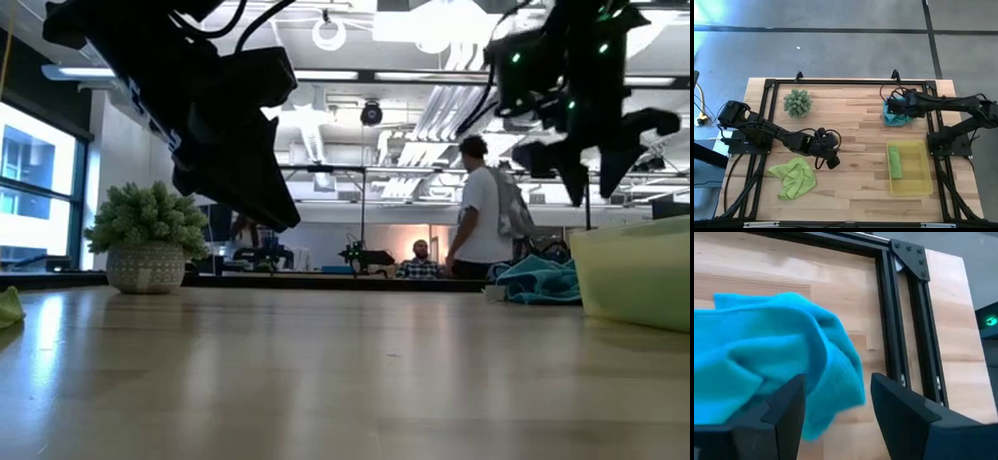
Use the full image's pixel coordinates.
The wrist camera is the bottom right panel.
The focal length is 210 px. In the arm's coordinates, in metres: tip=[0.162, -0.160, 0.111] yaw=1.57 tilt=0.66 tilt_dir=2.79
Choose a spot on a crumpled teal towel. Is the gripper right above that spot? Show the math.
Crumpled teal towel: at (761, 371)
Going straight down, the gripper lands at: (799, 391)
Offset right in the image ~ -0.041 m
Offset up in the image ~ 0.016 m
Image right, in the arm's axes = (cos(yaw), sin(yaw)) = (cos(1.57), sin(1.57)) = (0.001, 1.000)
Image up, in the arm's axes = (-sin(yaw), cos(yaw)) = (-1.000, 0.001)
Move = offset right * image right + offset up * image up = -0.041 * (0.001, 1.000) + 0.016 * (-1.000, 0.001) = (-0.016, -0.041) m
Target = tip + move = (0.162, -0.160) + (-0.016, -0.041) = (0.146, -0.201) m
Length of the move = sqrt((-0.016)**2 + (-0.041)**2) = 0.044 m
Lined up (within 0.02 m)? 0.044 >= 0.02, so no
